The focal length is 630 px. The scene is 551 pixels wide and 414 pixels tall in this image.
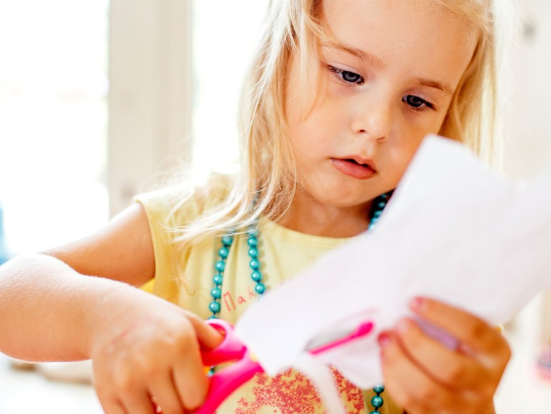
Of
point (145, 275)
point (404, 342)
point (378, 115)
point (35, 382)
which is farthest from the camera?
point (35, 382)

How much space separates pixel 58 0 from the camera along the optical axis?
130 centimetres

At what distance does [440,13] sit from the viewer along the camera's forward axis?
1.68 feet

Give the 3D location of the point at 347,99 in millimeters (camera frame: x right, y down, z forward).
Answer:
(61, -91, 534)

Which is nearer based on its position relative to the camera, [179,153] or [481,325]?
[481,325]

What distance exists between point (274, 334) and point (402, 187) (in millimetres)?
97

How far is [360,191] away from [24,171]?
1.11 metres

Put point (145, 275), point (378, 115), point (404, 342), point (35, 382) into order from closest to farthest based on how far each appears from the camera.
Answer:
point (404, 342) < point (378, 115) < point (145, 275) < point (35, 382)

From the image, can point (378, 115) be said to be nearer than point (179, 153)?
Yes

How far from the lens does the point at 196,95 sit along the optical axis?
1194mm

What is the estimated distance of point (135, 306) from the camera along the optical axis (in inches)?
15.5

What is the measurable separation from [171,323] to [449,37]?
0.33 metres

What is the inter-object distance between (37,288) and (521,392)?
797 millimetres

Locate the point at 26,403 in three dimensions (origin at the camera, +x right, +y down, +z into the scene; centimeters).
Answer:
(-37, 29, 94)

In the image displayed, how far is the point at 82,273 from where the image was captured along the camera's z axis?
1.78ft

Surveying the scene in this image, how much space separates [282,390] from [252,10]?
2.61ft

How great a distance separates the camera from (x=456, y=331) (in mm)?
322

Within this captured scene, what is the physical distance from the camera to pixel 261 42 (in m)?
0.64

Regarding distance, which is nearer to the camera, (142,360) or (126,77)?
(142,360)

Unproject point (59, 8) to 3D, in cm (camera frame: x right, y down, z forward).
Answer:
(-45, -41, 131)

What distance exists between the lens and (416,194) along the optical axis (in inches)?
11.1

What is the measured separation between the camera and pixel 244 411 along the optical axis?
0.59 metres

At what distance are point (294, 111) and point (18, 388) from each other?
27.6 inches
